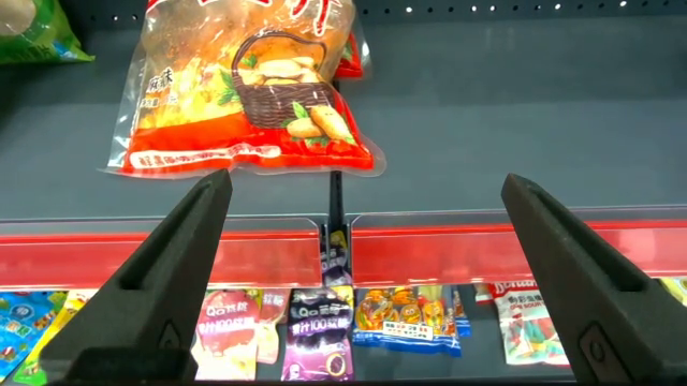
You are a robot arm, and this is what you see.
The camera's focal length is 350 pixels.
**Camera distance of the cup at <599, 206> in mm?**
I can't tell, because I don't see any cup.

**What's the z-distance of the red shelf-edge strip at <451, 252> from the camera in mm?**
285 mm

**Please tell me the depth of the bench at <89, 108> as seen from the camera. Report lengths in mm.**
The camera can't see the bench from here.

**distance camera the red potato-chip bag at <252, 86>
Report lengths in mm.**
300 mm

